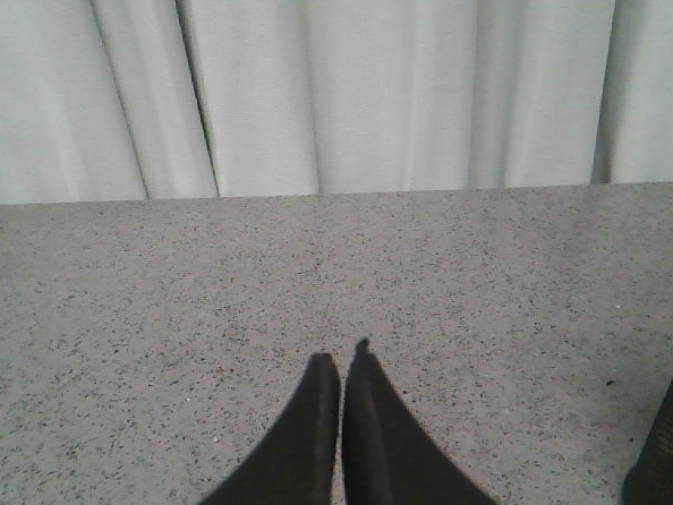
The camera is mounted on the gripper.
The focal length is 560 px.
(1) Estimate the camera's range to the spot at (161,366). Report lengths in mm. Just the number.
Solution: 385
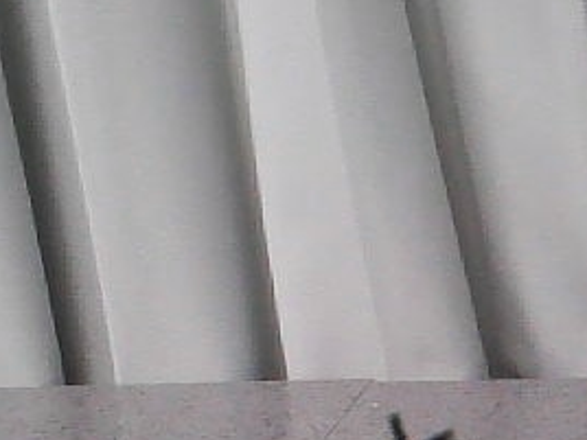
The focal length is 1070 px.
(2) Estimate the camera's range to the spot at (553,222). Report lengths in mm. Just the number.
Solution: 647
